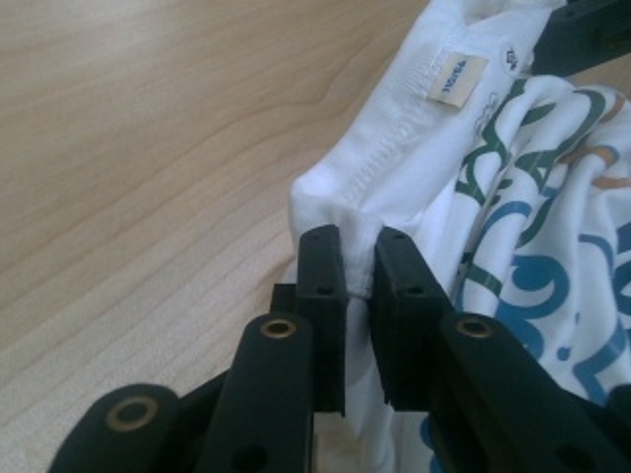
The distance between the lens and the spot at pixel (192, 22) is 20.2 centimetres.
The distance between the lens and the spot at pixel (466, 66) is 11.1 centimetres.
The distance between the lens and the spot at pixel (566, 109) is 11.3 centimetres.
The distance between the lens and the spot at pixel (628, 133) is 11.8 centimetres.
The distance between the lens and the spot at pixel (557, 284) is 9.9 centimetres.
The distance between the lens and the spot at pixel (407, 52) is 11.8 centimetres.
